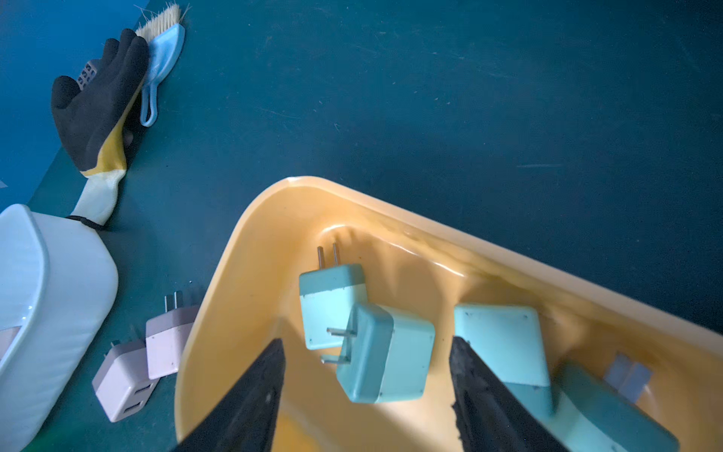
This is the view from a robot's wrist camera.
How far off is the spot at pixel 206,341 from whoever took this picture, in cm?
15.4 centimeters
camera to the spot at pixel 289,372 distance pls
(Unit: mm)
187 millimeters
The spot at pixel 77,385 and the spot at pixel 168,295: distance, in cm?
15.5 centimeters
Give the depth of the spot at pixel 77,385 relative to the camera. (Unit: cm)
27.7 centimeters
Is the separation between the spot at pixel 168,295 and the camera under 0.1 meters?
no
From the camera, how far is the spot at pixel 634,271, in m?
0.133 meters
